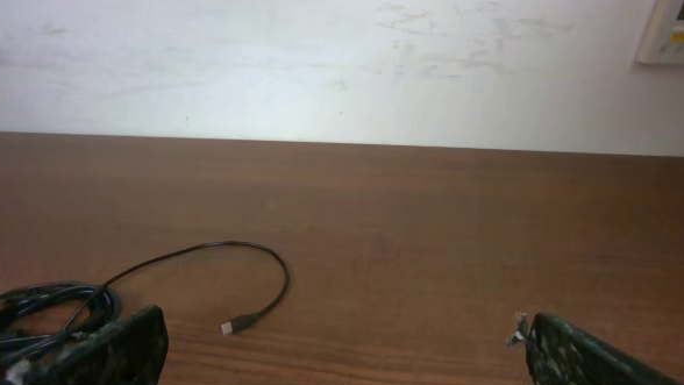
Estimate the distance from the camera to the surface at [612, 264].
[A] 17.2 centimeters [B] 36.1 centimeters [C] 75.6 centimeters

B

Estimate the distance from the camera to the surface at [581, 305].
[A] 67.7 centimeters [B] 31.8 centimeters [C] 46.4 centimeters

B

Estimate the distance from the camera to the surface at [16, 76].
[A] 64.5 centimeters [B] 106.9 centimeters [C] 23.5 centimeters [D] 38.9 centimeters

A

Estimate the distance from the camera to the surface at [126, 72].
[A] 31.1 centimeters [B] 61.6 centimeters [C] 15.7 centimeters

B

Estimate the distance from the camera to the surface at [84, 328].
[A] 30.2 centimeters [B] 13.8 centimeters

A

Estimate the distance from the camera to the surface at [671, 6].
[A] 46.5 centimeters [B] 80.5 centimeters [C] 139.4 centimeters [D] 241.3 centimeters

A

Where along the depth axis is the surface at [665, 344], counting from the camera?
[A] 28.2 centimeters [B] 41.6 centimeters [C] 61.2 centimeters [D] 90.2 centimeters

A

